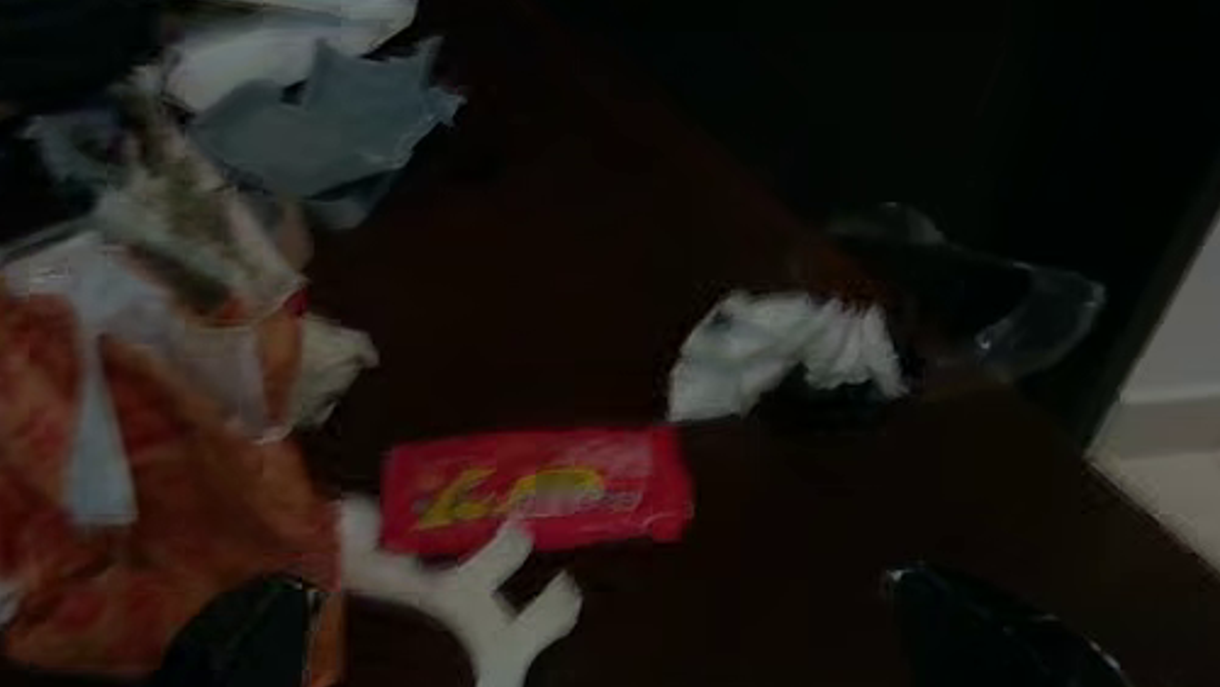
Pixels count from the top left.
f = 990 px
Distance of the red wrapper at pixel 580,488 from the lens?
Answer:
0.253 m
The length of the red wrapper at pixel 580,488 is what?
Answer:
0.079 m
